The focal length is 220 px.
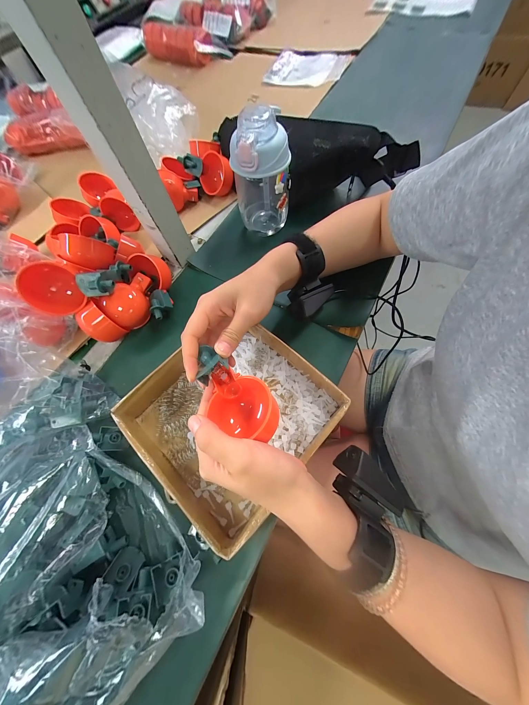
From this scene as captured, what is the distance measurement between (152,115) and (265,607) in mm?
793

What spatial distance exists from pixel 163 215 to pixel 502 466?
0.46m

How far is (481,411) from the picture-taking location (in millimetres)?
203

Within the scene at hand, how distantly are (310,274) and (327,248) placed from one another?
0.04 metres

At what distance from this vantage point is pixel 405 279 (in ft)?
1.46

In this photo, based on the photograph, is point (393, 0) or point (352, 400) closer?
point (352, 400)

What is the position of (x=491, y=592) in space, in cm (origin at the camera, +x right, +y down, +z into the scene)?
(18.7, 19.8, 18.4)

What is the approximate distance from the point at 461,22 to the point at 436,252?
100.1 cm

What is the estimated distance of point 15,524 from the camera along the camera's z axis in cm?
19.8

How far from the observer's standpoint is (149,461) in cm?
22.7

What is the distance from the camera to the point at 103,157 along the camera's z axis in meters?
0.24

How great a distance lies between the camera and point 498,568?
0.943 ft

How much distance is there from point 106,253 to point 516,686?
561 millimetres

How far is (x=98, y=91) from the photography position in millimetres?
200

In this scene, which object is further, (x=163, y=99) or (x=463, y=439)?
(x=163, y=99)

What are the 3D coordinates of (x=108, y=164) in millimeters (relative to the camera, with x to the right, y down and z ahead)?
(-175, -211, 250)

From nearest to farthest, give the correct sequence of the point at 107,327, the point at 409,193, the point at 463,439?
the point at 463,439
the point at 409,193
the point at 107,327

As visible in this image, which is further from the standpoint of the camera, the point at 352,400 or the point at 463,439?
the point at 352,400

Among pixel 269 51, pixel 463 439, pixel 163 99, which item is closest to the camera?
pixel 463 439

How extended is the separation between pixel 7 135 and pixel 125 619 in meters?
0.94

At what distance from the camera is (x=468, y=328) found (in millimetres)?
219

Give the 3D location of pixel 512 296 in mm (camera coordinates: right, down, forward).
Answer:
(202, -46, 182)

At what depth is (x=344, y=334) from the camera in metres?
0.32
